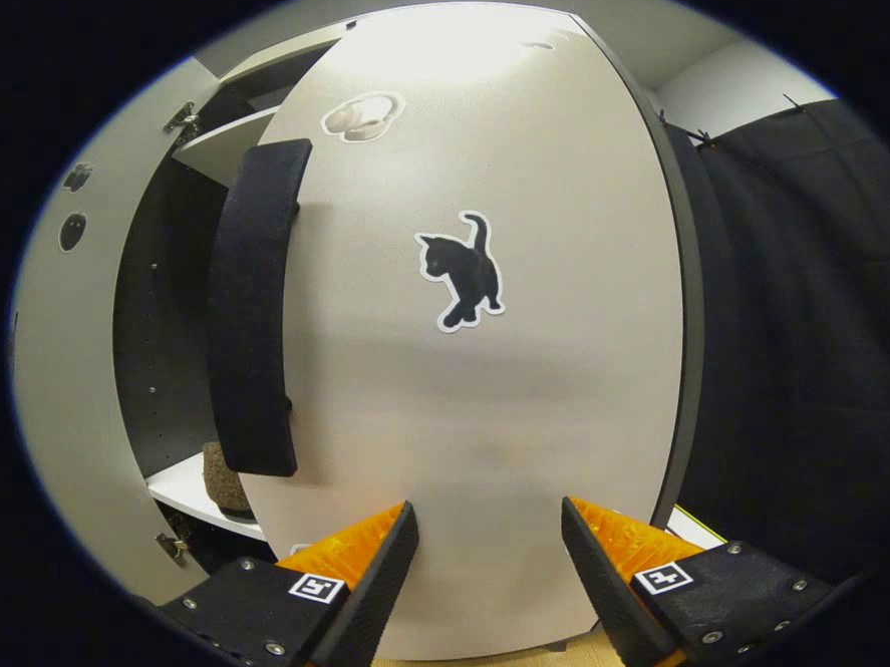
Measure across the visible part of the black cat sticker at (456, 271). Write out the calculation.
Physical span: about 3.2 cm
Edges: (427, 278), (495, 262)
Apparent span = sqrt((495 - 427)^2 + (278 - 262)^2) = 70 px
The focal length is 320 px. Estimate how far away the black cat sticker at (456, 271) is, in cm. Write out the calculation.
Distance = focal length * physical span / apparent span = 320 * 3.2 / 70 = 14.6 cm
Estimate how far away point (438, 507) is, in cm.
14.7
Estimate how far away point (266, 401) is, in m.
0.098
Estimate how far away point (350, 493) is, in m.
0.140
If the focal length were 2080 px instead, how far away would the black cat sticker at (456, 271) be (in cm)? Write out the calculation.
Distance = focal length * physical span / apparent span = 2080 * 3.2 / 70 = 95.1 cm
